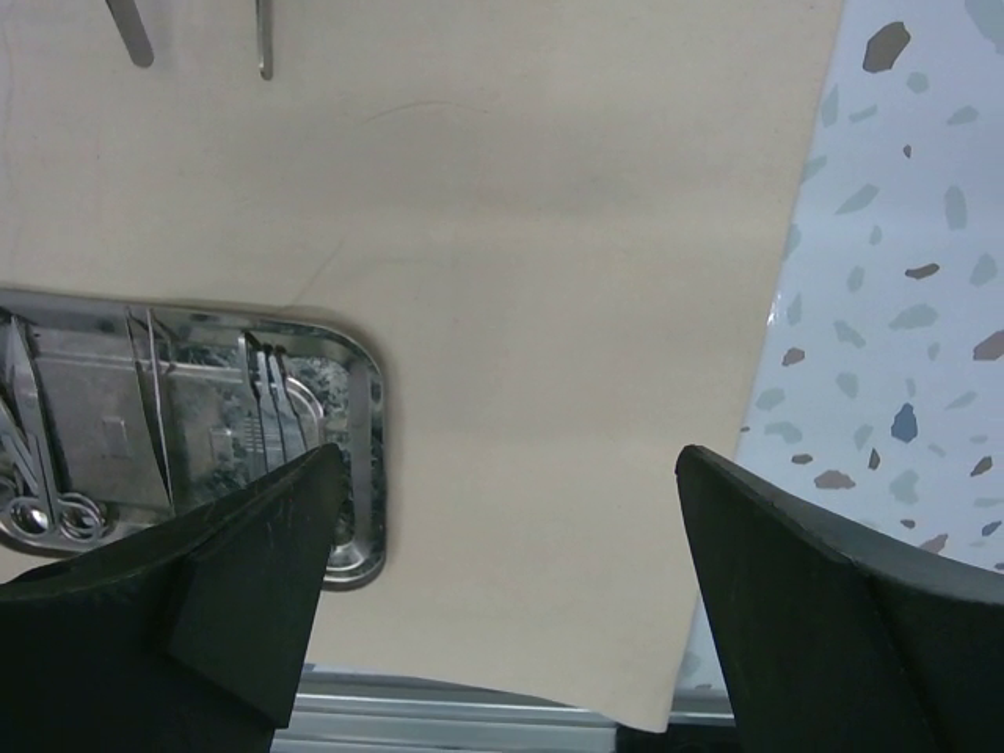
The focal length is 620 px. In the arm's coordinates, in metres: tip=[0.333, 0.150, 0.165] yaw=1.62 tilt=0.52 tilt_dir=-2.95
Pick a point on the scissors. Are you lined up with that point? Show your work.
Scissors: pixel (74, 510)
Where the gripper would land: (537, 309)
Gap right in the picture ≈ -0.265 m
Gap up in the picture ≈ -0.125 m
Picture right, in the arm's axes = (cos(yaw), sin(yaw)) = (cos(1.62), sin(1.62)) = (-0.049, 0.999)
Picture up, in the arm's axes = (-sin(yaw), cos(yaw)) = (-0.999, -0.049)
Move = gap right * picture right + gap up * picture up = -0.265 * (-0.049, 0.999) + (-0.125) * (-0.999, -0.049) = (0.138, -0.259) m
Goal = tip + move = (0.333, 0.150) + (0.138, -0.259) = (0.471, -0.109) m
Distance to move = sqrt(0.138^2 + (-0.259)^2) = 0.293 m
Lined up (within 0.02 m)? 0.293 >= 0.02, so no
